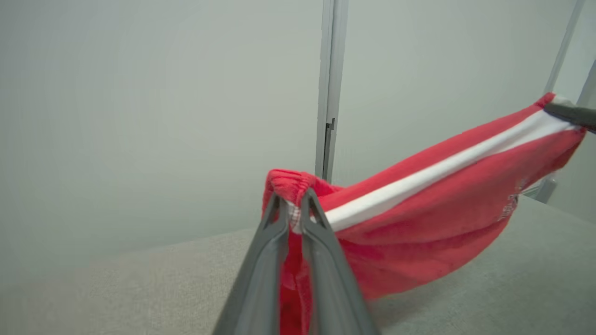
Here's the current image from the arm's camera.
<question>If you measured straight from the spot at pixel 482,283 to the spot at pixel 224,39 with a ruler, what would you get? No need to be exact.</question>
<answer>64 cm</answer>
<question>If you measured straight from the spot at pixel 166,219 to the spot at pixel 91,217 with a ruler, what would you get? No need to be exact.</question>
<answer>17 cm</answer>
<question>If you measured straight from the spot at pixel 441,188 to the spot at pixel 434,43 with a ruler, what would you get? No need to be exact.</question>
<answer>75 cm</answer>
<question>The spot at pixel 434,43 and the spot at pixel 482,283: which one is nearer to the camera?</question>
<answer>The spot at pixel 482,283</answer>
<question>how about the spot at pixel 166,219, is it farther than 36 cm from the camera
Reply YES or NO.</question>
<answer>YES</answer>
